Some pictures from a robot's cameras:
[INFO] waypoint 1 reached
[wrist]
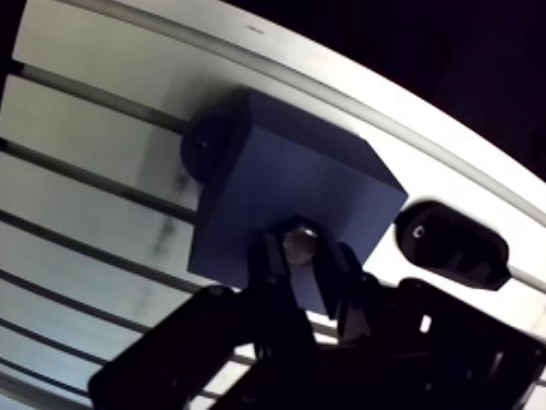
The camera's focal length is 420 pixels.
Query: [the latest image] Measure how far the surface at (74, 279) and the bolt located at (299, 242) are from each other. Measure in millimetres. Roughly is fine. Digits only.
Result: 174
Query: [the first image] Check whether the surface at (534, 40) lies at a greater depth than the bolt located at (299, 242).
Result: yes
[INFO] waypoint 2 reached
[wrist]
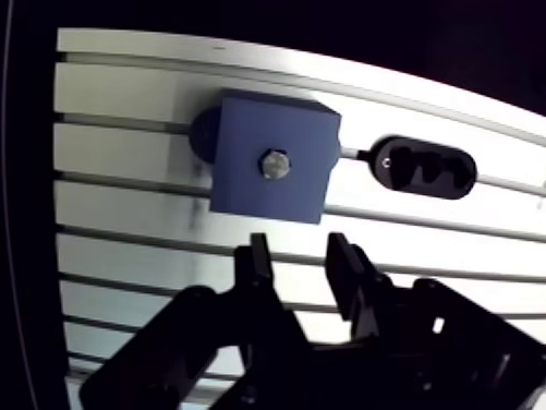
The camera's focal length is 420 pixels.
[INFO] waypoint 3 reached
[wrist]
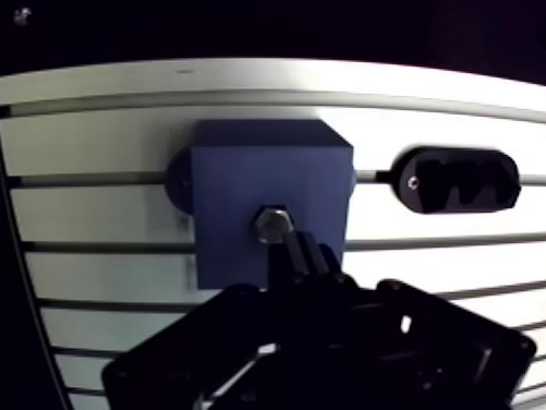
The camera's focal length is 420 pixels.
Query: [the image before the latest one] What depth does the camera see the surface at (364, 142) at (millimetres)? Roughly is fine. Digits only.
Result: 335
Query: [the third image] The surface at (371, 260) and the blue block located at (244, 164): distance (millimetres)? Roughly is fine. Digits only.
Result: 148
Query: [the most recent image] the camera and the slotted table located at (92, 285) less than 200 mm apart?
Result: no
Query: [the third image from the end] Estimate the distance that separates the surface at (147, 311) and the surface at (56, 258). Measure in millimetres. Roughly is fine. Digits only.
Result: 74
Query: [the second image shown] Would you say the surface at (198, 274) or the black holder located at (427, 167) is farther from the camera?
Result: surface at (198, 274)
